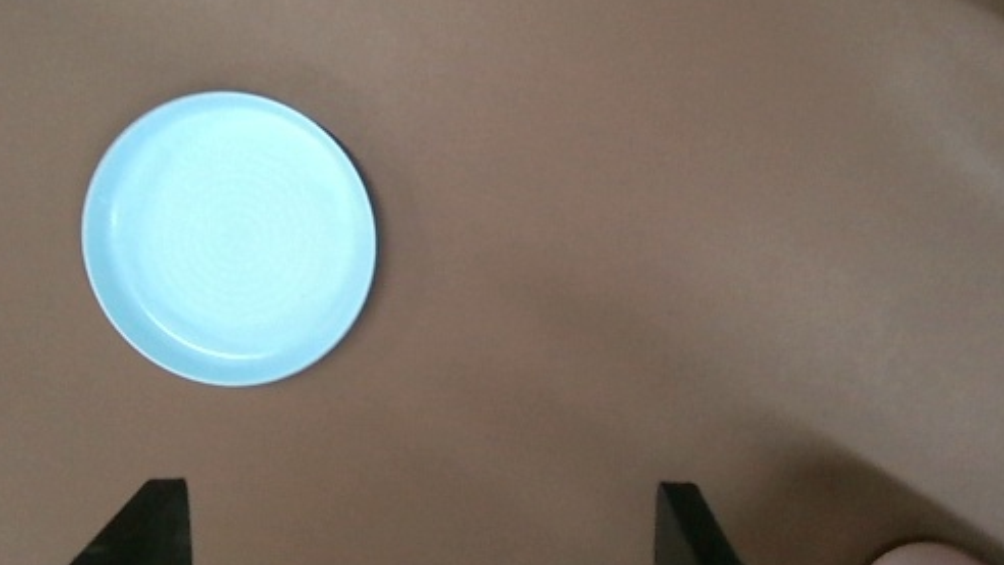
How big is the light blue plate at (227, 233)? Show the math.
True size ≈ 18.6 cm
Opposite edges: (228, 92), (228, 384)
Size in the image = 384 − 92 = 292 px
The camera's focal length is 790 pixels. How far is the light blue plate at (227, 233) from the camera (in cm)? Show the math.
Distance = focal length × true size / size in the image = 790 × 18.6 / 292 = 50.3 cm
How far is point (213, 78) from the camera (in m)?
0.50
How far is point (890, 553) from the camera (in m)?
0.51
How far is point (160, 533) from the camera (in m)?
0.14
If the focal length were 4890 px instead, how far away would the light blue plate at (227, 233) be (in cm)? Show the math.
Distance = focal length × true size / size in the image = 4890 × 18.6 / 292 = 311.5 cm
